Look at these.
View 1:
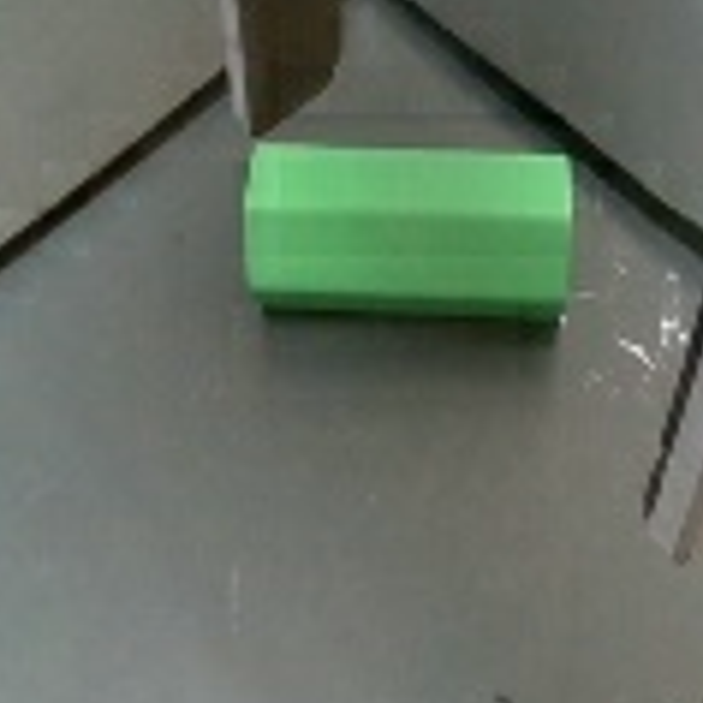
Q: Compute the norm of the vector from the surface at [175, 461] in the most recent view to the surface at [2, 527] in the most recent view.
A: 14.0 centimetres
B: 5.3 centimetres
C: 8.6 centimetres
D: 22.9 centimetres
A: B: 5.3 centimetres
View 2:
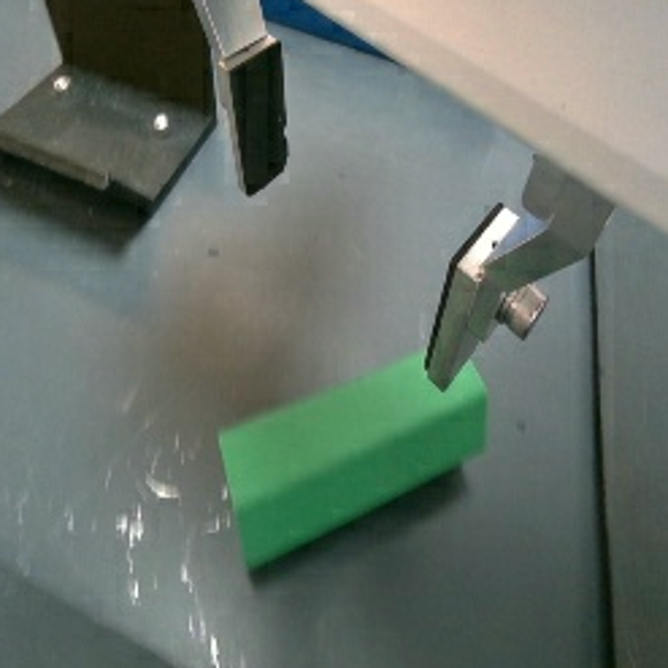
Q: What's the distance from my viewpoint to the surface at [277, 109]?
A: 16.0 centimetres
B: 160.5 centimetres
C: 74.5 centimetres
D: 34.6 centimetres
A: A: 16.0 centimetres
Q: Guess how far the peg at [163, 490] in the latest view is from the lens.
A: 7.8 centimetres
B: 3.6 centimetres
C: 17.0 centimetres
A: C: 17.0 centimetres
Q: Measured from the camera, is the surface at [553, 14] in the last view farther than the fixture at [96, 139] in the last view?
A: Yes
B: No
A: B: No
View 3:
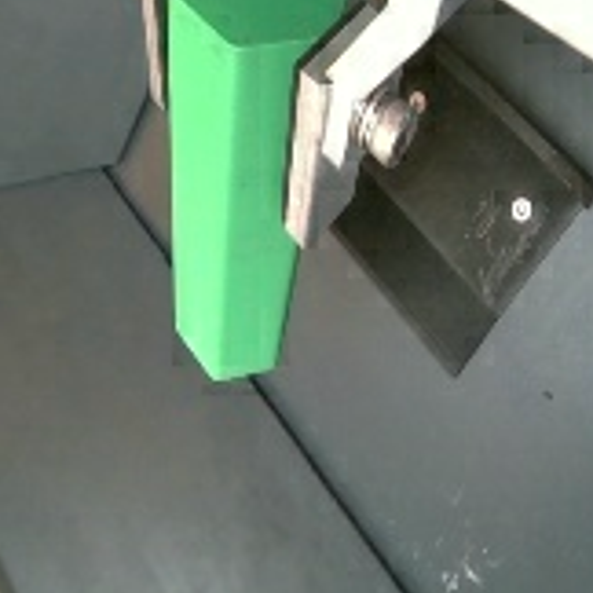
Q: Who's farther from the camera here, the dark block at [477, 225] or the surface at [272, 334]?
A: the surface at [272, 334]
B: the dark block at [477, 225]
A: B: the dark block at [477, 225]
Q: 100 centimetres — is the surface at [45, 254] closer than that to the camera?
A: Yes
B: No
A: A: Yes
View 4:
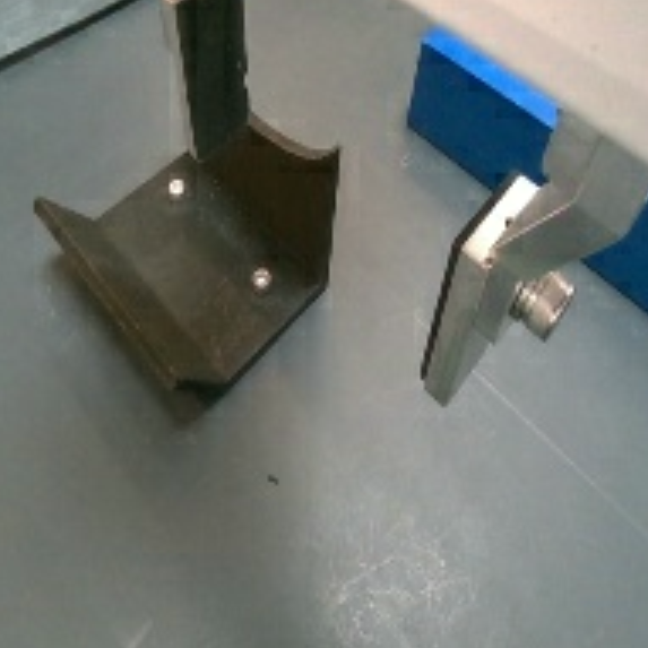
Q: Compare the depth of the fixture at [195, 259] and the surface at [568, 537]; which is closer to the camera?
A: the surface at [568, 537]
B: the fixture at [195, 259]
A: A: the surface at [568, 537]
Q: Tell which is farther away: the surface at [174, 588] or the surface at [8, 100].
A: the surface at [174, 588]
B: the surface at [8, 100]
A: B: the surface at [8, 100]
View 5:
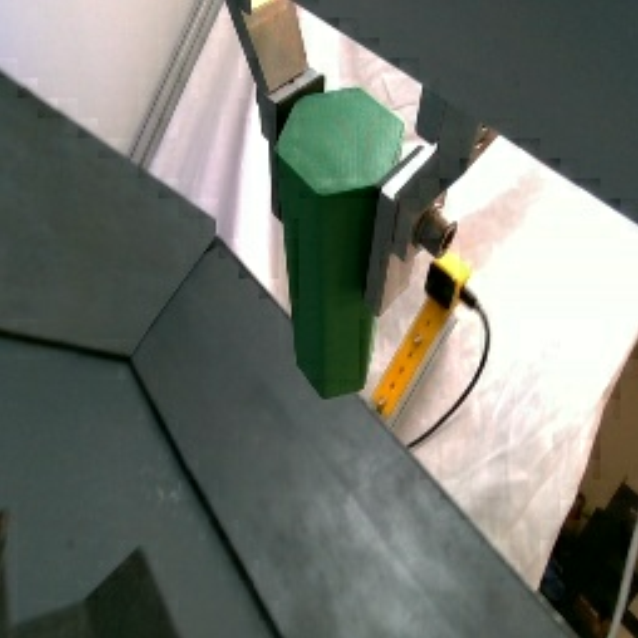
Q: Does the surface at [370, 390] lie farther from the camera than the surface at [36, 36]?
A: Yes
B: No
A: B: No
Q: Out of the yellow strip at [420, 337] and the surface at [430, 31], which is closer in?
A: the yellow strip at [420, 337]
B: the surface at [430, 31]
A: B: the surface at [430, 31]
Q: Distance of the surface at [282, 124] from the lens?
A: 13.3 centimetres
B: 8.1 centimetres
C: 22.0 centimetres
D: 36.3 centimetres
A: A: 13.3 centimetres
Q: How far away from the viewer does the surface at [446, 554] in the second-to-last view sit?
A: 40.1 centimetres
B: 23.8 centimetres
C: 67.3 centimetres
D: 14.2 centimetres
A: B: 23.8 centimetres
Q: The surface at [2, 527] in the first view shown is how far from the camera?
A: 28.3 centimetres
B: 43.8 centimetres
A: A: 28.3 centimetres
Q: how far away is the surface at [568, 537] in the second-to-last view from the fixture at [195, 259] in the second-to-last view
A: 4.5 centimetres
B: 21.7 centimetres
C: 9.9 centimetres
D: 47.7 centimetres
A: B: 21.7 centimetres
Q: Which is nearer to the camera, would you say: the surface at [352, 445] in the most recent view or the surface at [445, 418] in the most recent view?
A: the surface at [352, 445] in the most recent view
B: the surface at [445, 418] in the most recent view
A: A: the surface at [352, 445] in the most recent view
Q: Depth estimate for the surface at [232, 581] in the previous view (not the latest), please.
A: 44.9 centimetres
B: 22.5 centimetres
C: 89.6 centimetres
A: B: 22.5 centimetres
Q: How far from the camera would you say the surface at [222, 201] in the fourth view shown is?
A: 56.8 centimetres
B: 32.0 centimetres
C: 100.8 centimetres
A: B: 32.0 centimetres
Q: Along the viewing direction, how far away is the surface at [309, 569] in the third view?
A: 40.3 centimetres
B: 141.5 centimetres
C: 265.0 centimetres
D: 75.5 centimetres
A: A: 40.3 centimetres
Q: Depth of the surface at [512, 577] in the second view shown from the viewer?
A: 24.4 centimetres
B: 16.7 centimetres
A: B: 16.7 centimetres
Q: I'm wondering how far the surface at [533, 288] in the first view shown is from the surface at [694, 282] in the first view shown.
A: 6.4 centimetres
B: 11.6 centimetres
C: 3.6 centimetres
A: A: 6.4 centimetres
